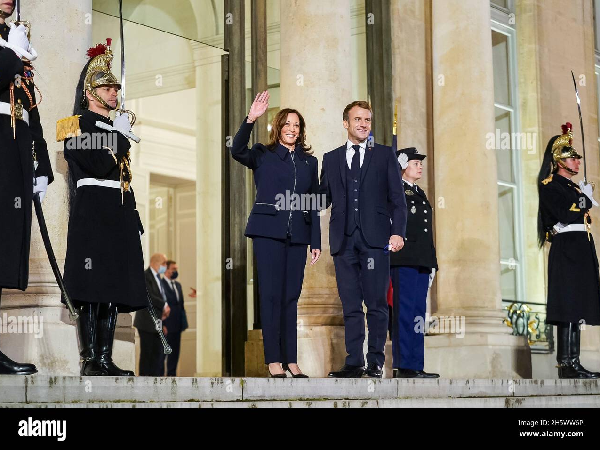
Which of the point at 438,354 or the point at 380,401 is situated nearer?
the point at 380,401

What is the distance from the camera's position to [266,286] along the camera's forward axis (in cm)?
632

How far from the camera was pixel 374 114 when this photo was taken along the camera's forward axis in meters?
10.9

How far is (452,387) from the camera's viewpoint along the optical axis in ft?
22.0

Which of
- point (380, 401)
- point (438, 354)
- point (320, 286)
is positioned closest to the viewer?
point (380, 401)

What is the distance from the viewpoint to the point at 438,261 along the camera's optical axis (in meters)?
10.2

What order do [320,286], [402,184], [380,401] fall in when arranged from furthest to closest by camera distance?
[320,286]
[402,184]
[380,401]

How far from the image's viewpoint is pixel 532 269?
1272 cm

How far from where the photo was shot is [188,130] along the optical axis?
17.7 m

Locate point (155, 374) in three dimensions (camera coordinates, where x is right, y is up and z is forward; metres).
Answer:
(-1.77, -1.84, 11.63)

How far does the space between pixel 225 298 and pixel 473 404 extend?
399 centimetres

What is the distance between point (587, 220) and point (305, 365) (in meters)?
3.02

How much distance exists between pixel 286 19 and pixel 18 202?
14.0 ft

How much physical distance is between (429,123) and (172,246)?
26.3ft

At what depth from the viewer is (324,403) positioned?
17.8 feet

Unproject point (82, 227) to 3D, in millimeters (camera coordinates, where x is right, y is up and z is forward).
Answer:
(-1263, -15, 5513)

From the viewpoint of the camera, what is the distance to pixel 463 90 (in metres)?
10.1

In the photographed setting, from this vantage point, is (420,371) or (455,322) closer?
(420,371)

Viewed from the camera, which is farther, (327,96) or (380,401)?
(327,96)

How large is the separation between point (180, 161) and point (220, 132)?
5.86 m

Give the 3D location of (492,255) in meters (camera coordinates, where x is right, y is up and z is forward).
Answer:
(2.01, -0.32, 9.93)

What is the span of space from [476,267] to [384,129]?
1990mm
